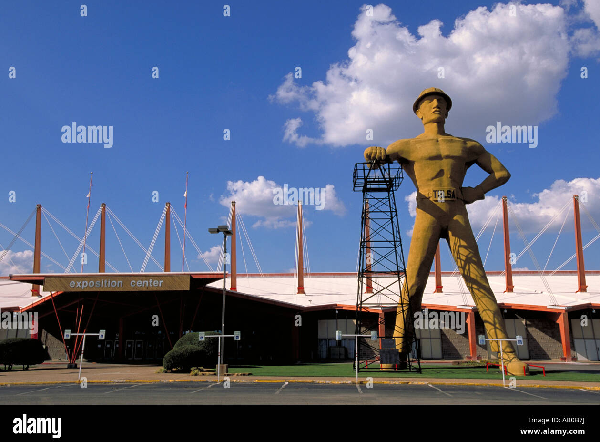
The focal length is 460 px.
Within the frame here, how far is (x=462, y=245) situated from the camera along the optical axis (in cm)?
2207

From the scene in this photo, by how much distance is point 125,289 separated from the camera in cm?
2778

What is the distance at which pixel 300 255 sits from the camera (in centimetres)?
4298

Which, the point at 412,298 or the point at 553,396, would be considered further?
the point at 412,298

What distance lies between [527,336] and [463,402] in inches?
1072

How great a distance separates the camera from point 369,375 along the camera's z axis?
21.2 m

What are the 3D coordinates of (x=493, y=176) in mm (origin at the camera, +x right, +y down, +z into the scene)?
(9493, -2196, 22360)

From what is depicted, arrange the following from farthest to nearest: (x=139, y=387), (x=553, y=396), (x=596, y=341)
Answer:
1. (x=596, y=341)
2. (x=139, y=387)
3. (x=553, y=396)

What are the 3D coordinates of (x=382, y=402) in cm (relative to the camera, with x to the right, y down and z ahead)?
(233, 509, 1283)

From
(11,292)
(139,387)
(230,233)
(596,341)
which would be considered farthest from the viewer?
(11,292)

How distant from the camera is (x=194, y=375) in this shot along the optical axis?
21.7 metres

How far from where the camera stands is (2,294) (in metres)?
43.5

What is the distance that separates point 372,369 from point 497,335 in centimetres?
623

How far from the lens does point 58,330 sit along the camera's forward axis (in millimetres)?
38417

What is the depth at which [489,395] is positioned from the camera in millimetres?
14563

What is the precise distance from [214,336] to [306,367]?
27.2ft

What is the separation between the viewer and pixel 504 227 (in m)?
41.7

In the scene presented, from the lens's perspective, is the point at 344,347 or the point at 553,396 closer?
the point at 553,396

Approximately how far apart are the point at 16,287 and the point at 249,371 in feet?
118

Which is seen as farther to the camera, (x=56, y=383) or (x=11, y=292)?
(x=11, y=292)

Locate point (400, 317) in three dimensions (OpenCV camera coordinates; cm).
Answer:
(510, 488, 2312)

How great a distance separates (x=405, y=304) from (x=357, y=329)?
9.00 ft

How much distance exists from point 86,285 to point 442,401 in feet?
75.3
